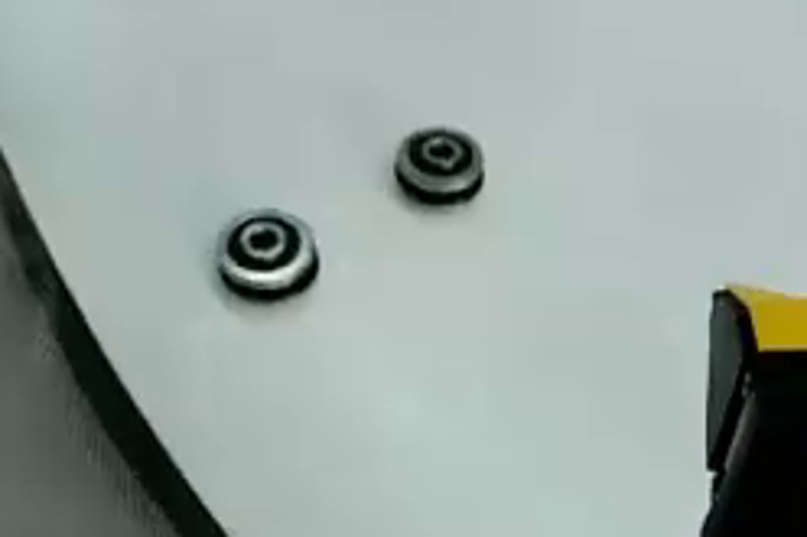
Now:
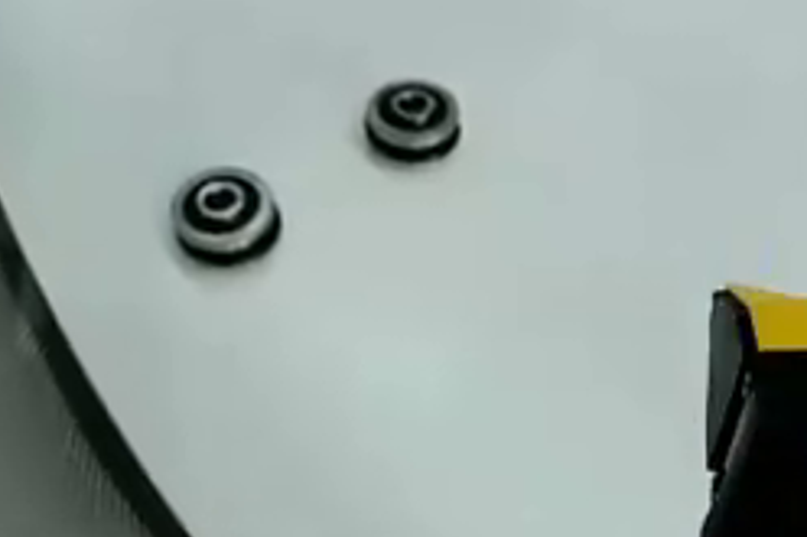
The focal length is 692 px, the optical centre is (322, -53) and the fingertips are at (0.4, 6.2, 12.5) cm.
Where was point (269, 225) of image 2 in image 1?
[308, 265]
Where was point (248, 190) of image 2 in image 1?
[289, 231]
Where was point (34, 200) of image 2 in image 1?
[74, 234]
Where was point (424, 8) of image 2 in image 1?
[440, 53]
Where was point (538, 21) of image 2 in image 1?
[554, 66]
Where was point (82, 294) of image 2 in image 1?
[128, 326]
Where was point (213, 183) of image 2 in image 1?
[255, 224]
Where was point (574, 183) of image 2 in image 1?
[591, 225]
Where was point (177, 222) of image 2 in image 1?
[221, 261]
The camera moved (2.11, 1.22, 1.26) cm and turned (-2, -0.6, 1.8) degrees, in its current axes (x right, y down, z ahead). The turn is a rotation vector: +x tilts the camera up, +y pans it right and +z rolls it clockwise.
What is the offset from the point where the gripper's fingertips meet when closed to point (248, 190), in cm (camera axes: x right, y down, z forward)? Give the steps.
Same point in image 1: (289, 231)
Lens distortion: large, but it mostly cancels out here
Corrected for the turn = (289, 231) rotated by (2, 0.6, -1.8) degrees = (305, 204)
Disparity in x = 305 - 248 = 57 px
Pixels from centre = 305 - 322 = -17 px
Depth = (focal length × move right - pixels from centre × move ahead) / disparity = (692 × 2.11 - (-17) × 1.26) / 57 = (1460.12 - (-21.42)) / 57 = 1481.54 / 57 = 26.0 cm
Right of the camera ≈ -2.9 cm
Down from the camera ≈ 9.6 cm
From the fingertips = (right, down, depth) - fingertips = (-2.9, 9.6, 26.0) - (0.4, 6.2, 12.5) = (-3.3, 3.4, 13.5) cm
Would the fingertips close on that exact spot? no
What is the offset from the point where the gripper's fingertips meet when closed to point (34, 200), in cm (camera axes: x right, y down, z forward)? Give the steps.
Same point in image 1: (74, 234)
Lens distortion: too large to triangulate
Depth ≈ 27.5 cm
Right of the camera ≈ -12.9 cm
Down from the camera ≈ 11.3 cm
From the fingertips = (right, down, depth) - fingertips = (-12.9, 11.3, 27.5) - (0.4, 6.2, 12.5) = (-13.3, 5.1, 15.0) cm
Would the fingertips close on that exact spot? no
